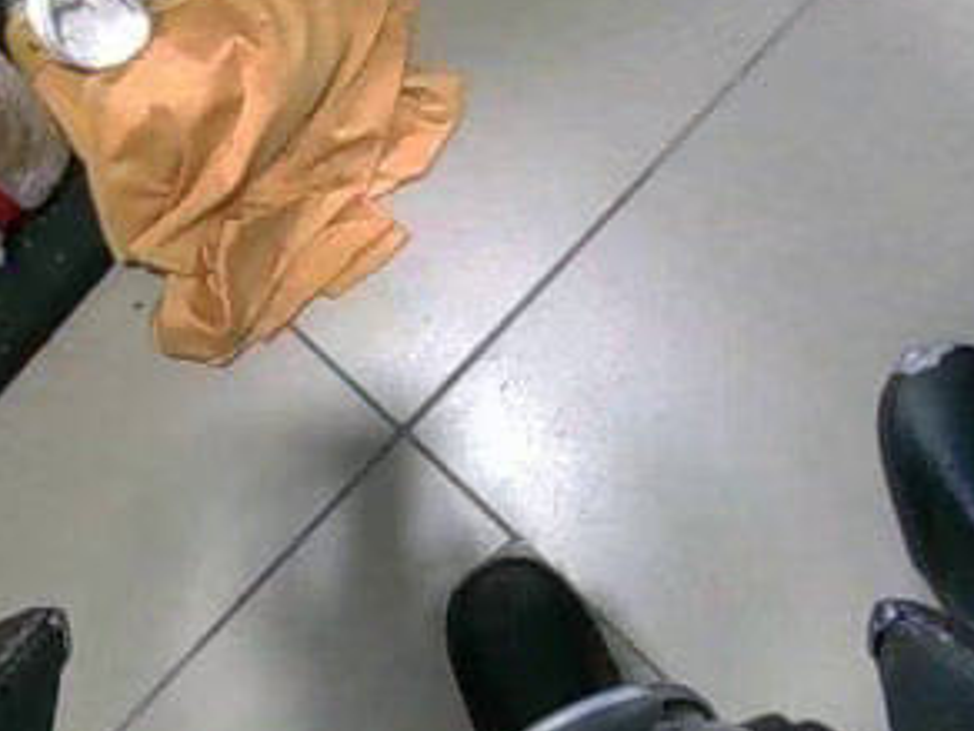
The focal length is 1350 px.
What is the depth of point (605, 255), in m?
0.623
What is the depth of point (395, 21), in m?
0.605
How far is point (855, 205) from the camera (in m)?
0.611
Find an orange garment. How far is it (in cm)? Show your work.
Location: (245, 145)
Endpoints: (94, 191), (407, 34)
Apparent span = sqrt((407 - 94)**2 + (191 - 34)**2) = 350 px
Physical span ~ 15.9 cm
Depth = focal length * physical span / apparent span = 1350 * 15.9 / 350 = 61.3 cm
